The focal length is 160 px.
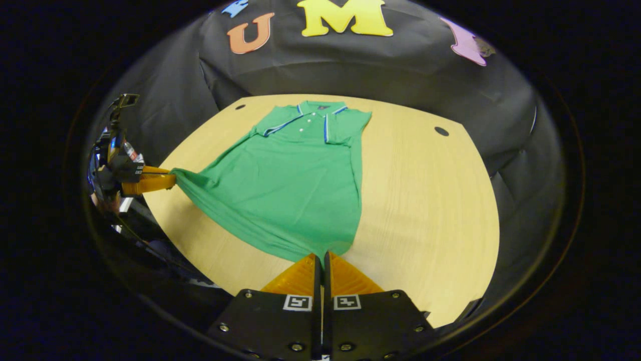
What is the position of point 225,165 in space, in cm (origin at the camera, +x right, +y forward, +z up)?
(-24.9, 36.2, 5.6)

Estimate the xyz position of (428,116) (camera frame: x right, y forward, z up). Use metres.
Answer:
(0.412, 0.459, 0.298)

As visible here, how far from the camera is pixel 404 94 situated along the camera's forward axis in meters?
0.469

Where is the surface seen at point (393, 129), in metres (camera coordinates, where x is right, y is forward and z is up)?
(0.205, 0.401, 0.178)

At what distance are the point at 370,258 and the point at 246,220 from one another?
0.208 m

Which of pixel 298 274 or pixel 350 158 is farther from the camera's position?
pixel 350 158

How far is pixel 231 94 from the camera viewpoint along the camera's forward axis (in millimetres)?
717

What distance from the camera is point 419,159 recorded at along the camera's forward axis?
32.0cm

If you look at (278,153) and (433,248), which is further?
(278,153)

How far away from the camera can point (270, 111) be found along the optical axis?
1.767ft

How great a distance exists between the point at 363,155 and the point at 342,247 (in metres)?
0.224

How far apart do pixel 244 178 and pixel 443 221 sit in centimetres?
41.8

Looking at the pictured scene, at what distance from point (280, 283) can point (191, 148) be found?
0.659 m

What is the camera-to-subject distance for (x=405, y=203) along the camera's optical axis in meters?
0.259

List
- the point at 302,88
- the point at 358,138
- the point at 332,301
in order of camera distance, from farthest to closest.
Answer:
the point at 302,88 → the point at 358,138 → the point at 332,301

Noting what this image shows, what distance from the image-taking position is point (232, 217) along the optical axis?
0.244 meters

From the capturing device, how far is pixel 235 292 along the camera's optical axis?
18.1 centimetres

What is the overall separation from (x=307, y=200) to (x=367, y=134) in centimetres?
25.5

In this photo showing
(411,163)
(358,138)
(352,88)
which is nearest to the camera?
(411,163)

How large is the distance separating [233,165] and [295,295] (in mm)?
382

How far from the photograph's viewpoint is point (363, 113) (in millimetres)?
463

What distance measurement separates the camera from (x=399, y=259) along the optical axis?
0.201 m

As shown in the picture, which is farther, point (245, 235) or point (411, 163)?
point (411, 163)
